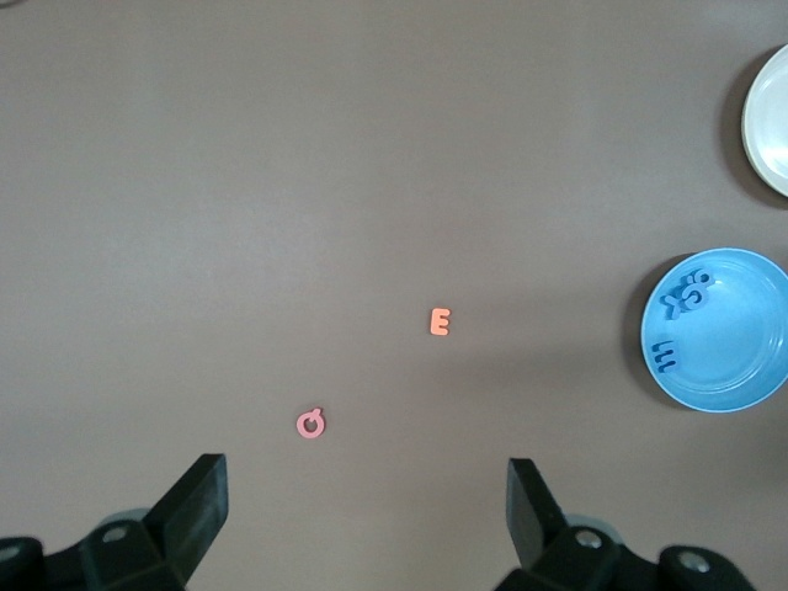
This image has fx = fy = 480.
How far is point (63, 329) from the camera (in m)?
0.575
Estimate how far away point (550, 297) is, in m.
0.583
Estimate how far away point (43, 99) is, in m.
0.555
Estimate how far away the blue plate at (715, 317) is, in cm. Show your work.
Real size ≈ 19.5 cm
Opposite edges: (714, 250), (714, 411)
Size in the image = 411 - 250 = 161 px
Depth = focal length × real size / size in the image = 480 × 19.5 / 161 = 58.1 cm
